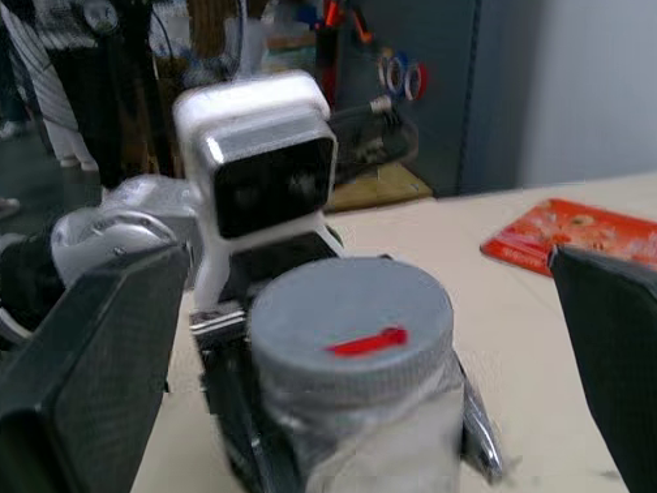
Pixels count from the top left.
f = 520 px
- range to the spot at [317, 240]: 20cm
- range to the spot at [60, 320]: 6cm
- range to the spot at [220, 148]: 15cm
- range to the lid at [348, 317]: 10cm
- range to the spot at [206, 103]: 16cm
- range to the spot at [48, 228]: 28cm
- far object the spot at [643, 213] vs the spot at [171, 308]: the spot at [643, 213]
